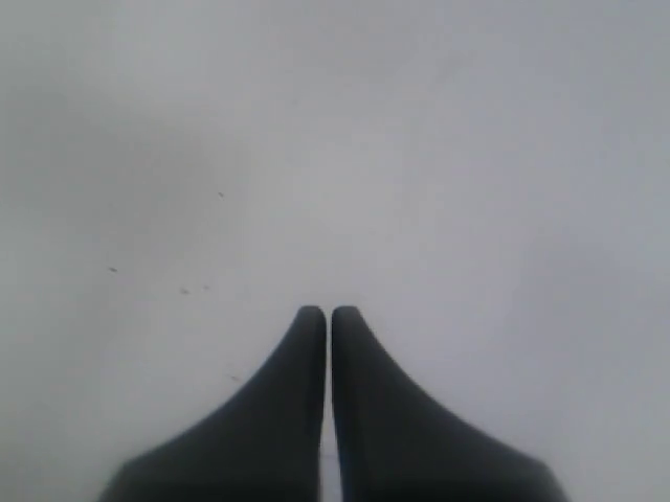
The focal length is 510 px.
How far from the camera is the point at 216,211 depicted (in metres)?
0.296

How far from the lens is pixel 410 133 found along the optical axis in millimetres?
298

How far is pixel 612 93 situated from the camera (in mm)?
301

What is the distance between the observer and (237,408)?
0.075 m

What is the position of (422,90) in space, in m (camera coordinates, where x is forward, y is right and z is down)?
(0.298, 0.051, -0.079)

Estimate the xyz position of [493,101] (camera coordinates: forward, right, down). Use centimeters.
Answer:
(29.9, 9.3, -7.3)

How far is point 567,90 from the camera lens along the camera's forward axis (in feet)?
0.984

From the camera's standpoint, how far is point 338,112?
29.6 centimetres

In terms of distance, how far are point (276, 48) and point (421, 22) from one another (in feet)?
0.277

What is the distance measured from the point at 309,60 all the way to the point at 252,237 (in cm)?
10.7

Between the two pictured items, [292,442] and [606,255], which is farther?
[606,255]

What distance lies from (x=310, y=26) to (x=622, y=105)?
0.186 meters

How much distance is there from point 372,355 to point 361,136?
219 millimetres

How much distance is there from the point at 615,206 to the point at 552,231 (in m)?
0.039

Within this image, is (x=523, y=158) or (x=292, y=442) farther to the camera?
(x=523, y=158)

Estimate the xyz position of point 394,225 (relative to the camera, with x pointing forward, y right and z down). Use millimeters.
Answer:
(298, 35, -1)

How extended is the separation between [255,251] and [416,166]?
105 millimetres

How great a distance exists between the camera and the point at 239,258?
29.7cm

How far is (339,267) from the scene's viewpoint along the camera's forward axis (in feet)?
0.977

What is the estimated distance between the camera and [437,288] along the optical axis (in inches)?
11.80

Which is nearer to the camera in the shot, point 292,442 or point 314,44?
point 292,442
